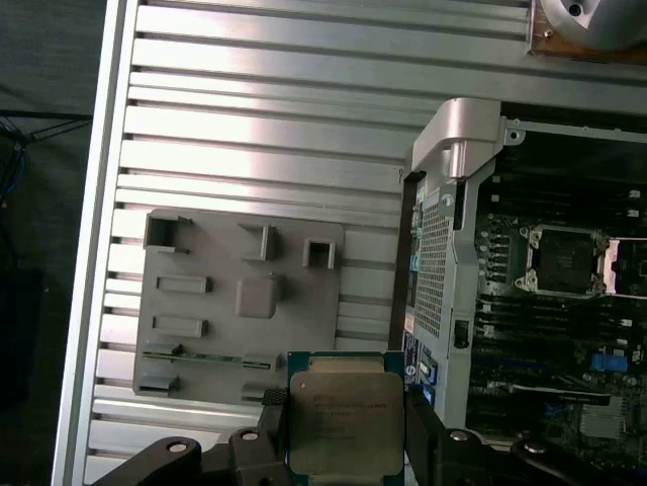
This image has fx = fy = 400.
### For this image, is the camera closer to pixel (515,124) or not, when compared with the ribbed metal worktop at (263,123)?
Yes.

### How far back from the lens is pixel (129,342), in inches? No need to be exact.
Roughly 18 inches.

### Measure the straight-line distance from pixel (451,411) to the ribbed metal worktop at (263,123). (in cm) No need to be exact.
Roughly 35 centimetres.

